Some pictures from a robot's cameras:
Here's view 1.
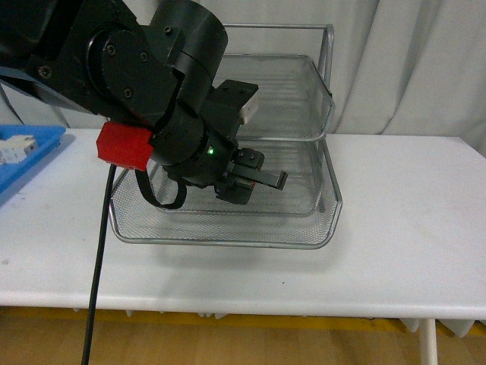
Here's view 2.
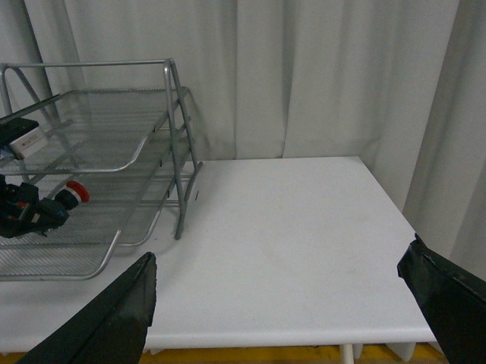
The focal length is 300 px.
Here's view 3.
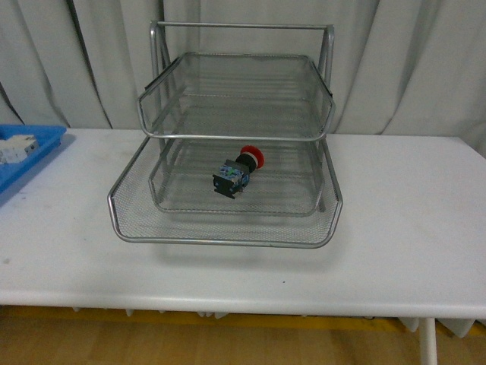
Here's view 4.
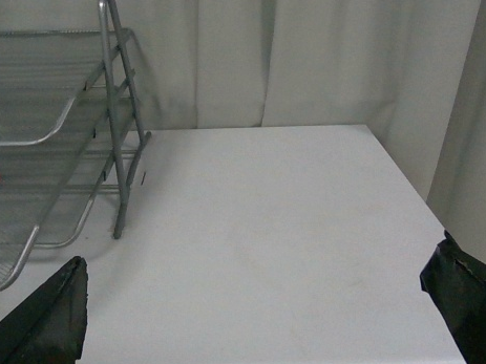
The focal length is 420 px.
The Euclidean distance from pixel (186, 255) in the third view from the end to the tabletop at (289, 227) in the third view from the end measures 7.1 inches.
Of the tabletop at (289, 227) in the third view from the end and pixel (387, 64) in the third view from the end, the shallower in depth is the tabletop at (289, 227) in the third view from the end.
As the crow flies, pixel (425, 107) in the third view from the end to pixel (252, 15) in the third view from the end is 15.8 inches.
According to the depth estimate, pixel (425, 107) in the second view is 24.8 inches from the camera.
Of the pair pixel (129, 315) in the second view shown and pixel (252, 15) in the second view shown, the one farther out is pixel (252, 15) in the second view shown.
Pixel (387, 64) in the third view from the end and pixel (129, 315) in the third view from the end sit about 27.7 inches from each other.
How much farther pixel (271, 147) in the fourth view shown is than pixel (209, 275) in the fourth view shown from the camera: 9.5 inches.
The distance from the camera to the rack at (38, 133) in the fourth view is 14.8 inches.
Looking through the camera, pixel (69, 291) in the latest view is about 3.4 inches away.
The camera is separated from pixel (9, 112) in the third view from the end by 21.5 inches.
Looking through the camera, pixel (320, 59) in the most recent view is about 27.1 inches away.
